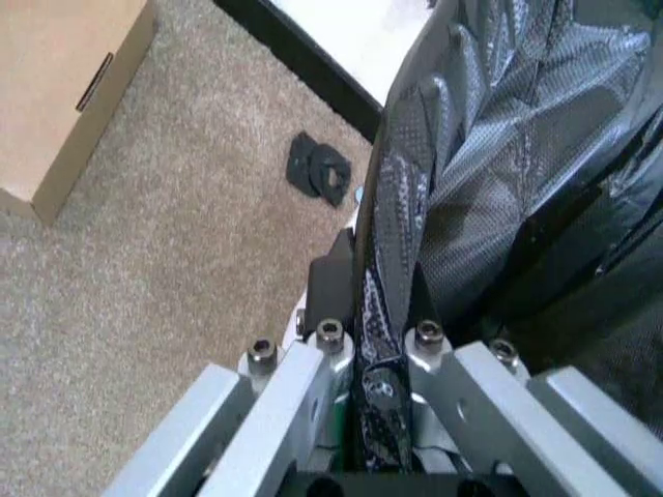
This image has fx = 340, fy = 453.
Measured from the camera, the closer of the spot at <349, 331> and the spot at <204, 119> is the spot at <349, 331>.
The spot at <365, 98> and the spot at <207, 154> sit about two hundred thirteen millimetres from each other.
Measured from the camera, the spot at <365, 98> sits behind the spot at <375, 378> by three hundred sixty-three millimetres.
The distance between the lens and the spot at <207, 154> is three hundred seventy-nine millimetres.
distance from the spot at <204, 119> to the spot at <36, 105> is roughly one hundred fifty-three millimetres
